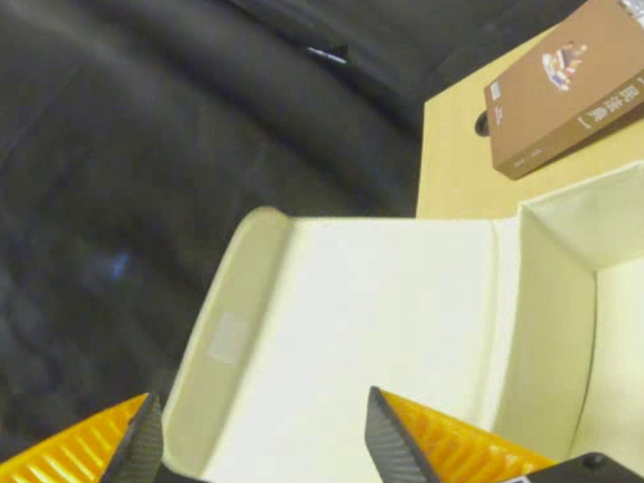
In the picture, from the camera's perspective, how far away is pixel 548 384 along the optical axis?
0.827ft

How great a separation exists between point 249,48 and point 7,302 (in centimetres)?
65.2

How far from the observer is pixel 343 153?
79.7cm

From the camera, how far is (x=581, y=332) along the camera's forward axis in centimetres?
29.8

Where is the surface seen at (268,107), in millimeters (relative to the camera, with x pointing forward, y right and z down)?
(745, -94, -286)

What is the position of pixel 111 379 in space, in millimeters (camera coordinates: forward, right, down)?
(497, -281, 220)

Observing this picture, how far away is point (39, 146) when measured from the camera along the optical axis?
0.51 metres

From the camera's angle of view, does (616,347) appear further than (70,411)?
No

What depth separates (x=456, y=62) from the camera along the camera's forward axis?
0.79 meters

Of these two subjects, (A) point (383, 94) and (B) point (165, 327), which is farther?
(A) point (383, 94)

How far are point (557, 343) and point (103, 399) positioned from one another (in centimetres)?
53.6

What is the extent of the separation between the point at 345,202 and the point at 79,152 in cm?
47.7

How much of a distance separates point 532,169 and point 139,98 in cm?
59.9

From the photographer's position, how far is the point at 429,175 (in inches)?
27.24

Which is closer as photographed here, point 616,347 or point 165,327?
point 616,347

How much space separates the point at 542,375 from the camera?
0.821ft

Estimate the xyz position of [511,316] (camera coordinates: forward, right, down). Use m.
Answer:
(0.248, 0.123, 0.054)

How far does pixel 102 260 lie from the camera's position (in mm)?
533

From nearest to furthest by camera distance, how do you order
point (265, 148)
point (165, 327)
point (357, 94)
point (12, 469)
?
point (12, 469) → point (165, 327) → point (265, 148) → point (357, 94)

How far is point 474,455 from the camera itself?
96 mm

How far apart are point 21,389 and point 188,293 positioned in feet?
0.97

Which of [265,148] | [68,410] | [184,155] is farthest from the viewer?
[265,148]

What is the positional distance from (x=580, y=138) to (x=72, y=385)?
726 millimetres
